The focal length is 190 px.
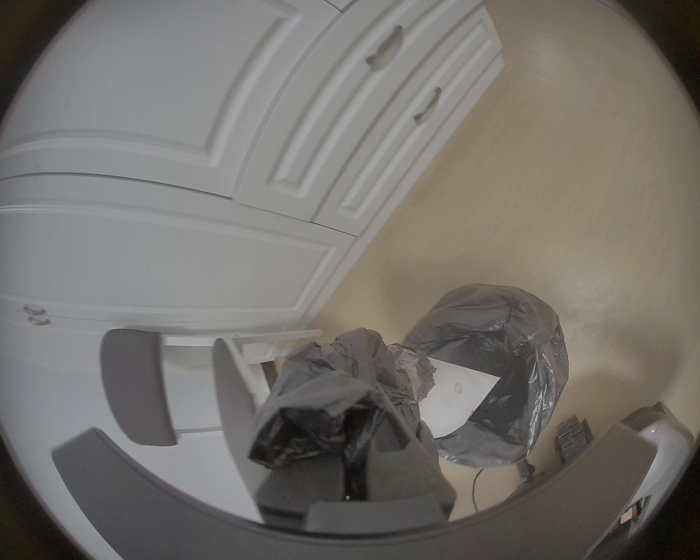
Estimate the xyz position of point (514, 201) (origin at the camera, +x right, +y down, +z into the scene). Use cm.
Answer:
(39.1, -18.7, 33.8)

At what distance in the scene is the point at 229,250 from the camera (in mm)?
385

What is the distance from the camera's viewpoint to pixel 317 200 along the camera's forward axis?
0.405 m

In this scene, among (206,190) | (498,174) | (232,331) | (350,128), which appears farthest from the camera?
(232,331)

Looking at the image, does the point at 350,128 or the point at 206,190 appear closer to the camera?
the point at 206,190

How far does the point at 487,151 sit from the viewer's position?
0.372 meters

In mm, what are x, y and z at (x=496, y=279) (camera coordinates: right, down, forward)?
(341, -2, 372)

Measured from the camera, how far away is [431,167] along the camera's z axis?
49.0 cm

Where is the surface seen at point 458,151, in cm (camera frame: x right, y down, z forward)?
(31.2, -36.8, 43.0)

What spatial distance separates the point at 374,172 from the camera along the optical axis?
0.425 metres

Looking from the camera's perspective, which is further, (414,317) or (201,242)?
(414,317)

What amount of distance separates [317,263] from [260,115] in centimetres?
41.3

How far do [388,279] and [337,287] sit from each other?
23.1cm

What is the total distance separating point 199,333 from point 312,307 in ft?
1.405

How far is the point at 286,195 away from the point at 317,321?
583 millimetres

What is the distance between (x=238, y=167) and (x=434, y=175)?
1.662 feet

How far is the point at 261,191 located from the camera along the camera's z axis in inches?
12.80

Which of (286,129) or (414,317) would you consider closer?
(286,129)

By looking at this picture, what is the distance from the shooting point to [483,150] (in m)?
0.380

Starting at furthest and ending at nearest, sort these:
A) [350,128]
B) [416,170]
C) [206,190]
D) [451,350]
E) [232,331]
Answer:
[232,331] → [416,170] → [350,128] → [206,190] → [451,350]

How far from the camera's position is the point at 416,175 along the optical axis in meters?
0.504

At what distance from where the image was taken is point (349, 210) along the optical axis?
48.1 centimetres

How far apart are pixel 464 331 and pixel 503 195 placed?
1.252 ft
